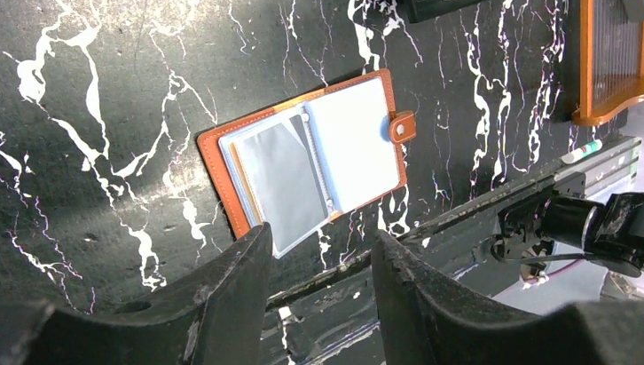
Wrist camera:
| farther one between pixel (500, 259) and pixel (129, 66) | pixel (500, 259) |
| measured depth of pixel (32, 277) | 0.21 metres |
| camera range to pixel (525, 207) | 0.47 metres |
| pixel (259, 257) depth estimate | 0.12 metres |
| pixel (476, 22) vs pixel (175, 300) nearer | pixel (175, 300) |
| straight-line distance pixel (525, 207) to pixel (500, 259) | 0.07 metres |
